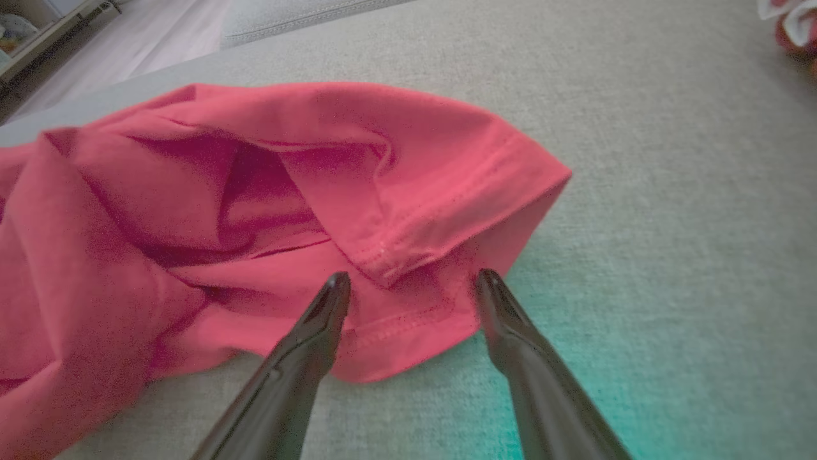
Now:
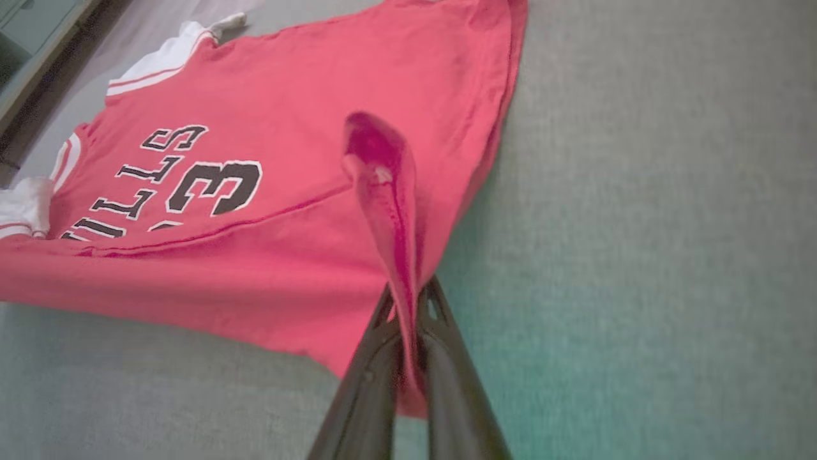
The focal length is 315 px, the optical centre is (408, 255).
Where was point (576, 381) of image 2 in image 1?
out of view
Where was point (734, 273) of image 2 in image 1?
[690, 368]
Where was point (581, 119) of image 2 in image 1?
hidden
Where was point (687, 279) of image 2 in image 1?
[633, 380]
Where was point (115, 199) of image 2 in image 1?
out of view
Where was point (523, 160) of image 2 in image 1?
hidden
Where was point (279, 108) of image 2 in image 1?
hidden
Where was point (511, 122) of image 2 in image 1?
hidden
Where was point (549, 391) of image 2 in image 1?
out of view
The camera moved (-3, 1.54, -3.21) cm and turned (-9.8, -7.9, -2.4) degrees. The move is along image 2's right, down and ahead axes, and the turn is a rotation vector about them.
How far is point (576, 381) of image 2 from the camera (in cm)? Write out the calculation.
Same point in image 1: out of view, so can't triangulate
Estimated depth ~ 11.9 cm
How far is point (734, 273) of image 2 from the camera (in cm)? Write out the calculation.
Same point in image 1: (690, 368)
Lens distortion: too large to triangulate
Estimated depth ~ 11.3 cm
